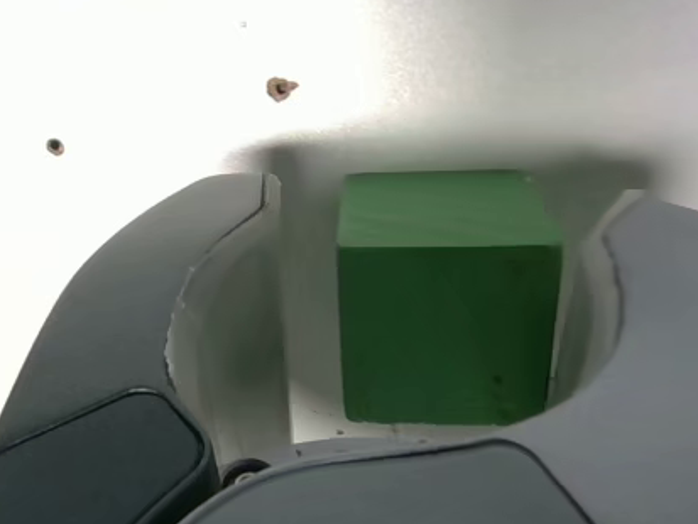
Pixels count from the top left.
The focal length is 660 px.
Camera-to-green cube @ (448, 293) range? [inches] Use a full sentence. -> From where the picture was taken, the green cube @ (448, 293) is about 4.9 inches away.
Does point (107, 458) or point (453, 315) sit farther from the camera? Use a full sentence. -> Of point (107, 458) and point (453, 315), the camera is farther from point (453, 315).
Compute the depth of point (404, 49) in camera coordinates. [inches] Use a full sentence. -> The depth of point (404, 49) is 5.7 inches.
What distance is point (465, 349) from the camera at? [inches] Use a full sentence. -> The camera's distance to point (465, 349) comes out to 5.1 inches.
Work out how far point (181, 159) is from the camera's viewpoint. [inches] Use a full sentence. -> The range from the camera to point (181, 159) is 6.1 inches.
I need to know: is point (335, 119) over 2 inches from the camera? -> Yes
